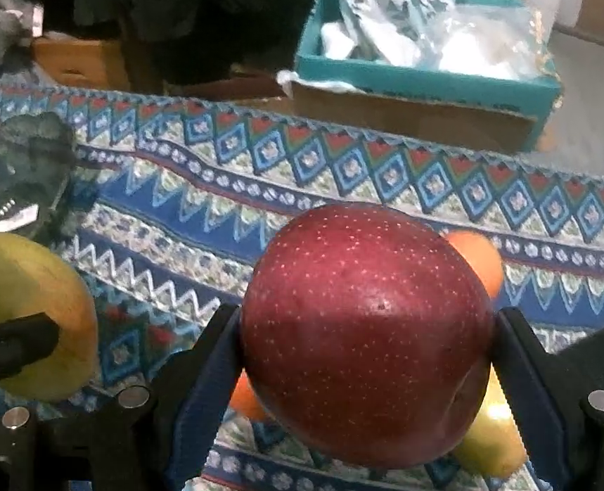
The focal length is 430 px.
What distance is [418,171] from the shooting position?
0.347 meters

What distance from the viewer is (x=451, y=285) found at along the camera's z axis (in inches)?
3.63

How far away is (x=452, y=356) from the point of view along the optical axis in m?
0.088

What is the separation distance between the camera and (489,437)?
19.9 centimetres

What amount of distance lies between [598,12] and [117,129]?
1674 mm

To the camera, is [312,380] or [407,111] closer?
[312,380]

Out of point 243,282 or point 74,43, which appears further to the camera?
point 74,43

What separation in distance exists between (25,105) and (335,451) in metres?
0.546

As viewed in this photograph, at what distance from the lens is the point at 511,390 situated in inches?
3.44

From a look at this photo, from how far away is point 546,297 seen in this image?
0.965ft

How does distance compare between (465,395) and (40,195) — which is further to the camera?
(40,195)

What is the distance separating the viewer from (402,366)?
86 mm

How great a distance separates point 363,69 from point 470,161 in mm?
222

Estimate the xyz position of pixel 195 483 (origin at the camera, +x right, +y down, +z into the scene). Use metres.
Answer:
(-0.068, 0.143, 0.228)

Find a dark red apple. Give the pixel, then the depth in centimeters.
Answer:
(366, 331), 8.7 centimeters

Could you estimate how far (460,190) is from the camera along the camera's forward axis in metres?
0.337

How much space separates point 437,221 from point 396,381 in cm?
26.6

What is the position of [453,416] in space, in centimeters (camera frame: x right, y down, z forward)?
(3.5, 4.2, 9.4)
